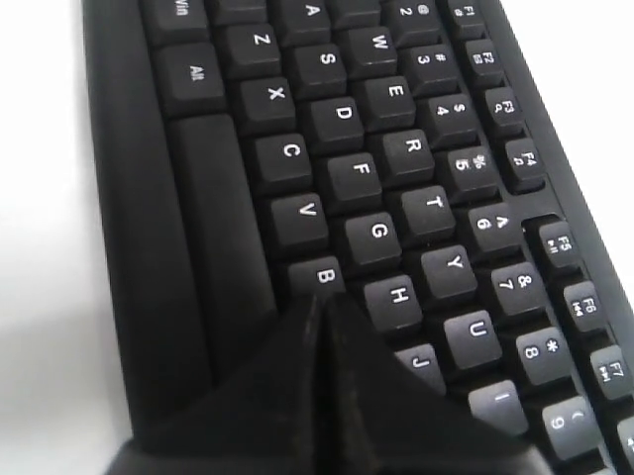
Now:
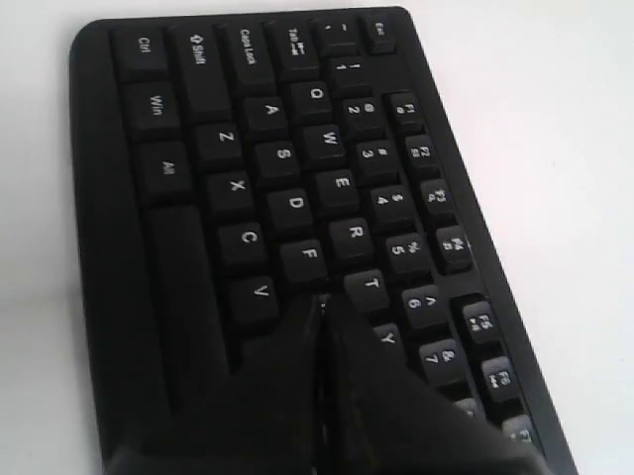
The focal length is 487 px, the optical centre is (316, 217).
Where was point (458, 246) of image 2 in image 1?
[530, 161]
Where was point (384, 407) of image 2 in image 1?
on the gripper
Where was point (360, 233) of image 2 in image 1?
[417, 146]
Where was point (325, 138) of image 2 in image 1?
[374, 41]
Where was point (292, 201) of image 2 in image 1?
[339, 111]
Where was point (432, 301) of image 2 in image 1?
[503, 221]
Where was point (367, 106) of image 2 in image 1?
[420, 7]
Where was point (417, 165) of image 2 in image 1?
[480, 72]
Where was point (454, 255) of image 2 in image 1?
[526, 171]
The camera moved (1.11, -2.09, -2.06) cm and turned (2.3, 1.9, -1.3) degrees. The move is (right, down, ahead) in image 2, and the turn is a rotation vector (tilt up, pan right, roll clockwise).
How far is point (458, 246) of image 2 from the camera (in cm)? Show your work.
In image 1: (530, 161)
Lens distortion: small
With the camera's turn undone = (530, 161) rotated by (-2.3, -1.9, 1.3) degrees = (511, 186)
Disparity in y = 186 − 246 = -60 px
Pixels from centre = 186 − 217 = -31 px
Depth = (focal length × move down − pixels from centre × move ahead) ÷ disparity = (487 × (-2.09) − (-31) × (-2.06)) ÷ (-60) = (-1017.83 − 63.86) ÷ (-60) = -1081.69 ÷ (-60) = 18.0 cm
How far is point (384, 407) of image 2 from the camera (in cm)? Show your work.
In image 1: it moves with the camera, so can't triangulate
Estimated depth ≈ 6.7 cm
